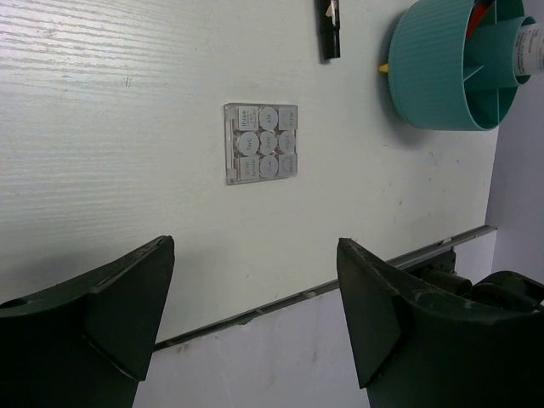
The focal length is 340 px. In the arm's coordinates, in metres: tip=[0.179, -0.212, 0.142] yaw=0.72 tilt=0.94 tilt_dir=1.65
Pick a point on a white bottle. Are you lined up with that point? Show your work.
White bottle: pixel (529, 42)
Going straight down, the gripper lands at: (149, 205)
Gap right in the image ≈ 0.297 m
Gap up in the image ≈ 0.136 m
Image right, in the arm's axes = (cos(yaw), sin(yaw)) = (cos(0.72), sin(0.72)) = (0.752, 0.659)
Image up, in the arm's axes = (-sin(yaw), cos(yaw)) = (-0.659, 0.752)
Move = gap right × image right + gap up × image up = 0.297 × (0.752, 0.659) + 0.136 × (-0.659, 0.752) = (0.134, 0.298) m
Goal = tip + move = (0.179, -0.212) + (0.134, 0.298) = (0.313, 0.086) m
Distance to move = √(0.134² + 0.298²) = 0.327 m
Lined up (within 0.02 m)? 0.327 ≥ 0.02, so no
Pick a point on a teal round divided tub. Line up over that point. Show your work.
Teal round divided tub: pixel (450, 84)
Going straight down, the gripper lands at: (149, 205)
Gap right in the image ≈ 0.256 m
Gap up in the image ≈ 0.103 m
Image right, in the arm's axes = (cos(yaw), sin(yaw)) = (cos(0.72), sin(0.72)) = (0.752, 0.659)
Image up, in the arm's axes = (-sin(yaw), cos(yaw)) = (-0.659, 0.752)
Move = gap right × image right + gap up × image up = 0.256 × (0.752, 0.659) + 0.103 × (-0.659, 0.752) = (0.125, 0.246) m
Goal = tip + move = (0.179, -0.212) + (0.125, 0.246) = (0.304, 0.034) m
Distance to move = √(0.125² + 0.246²) = 0.276 m
Lined up to begin with (within 0.02 m)? 0.276 ≥ 0.02, so no
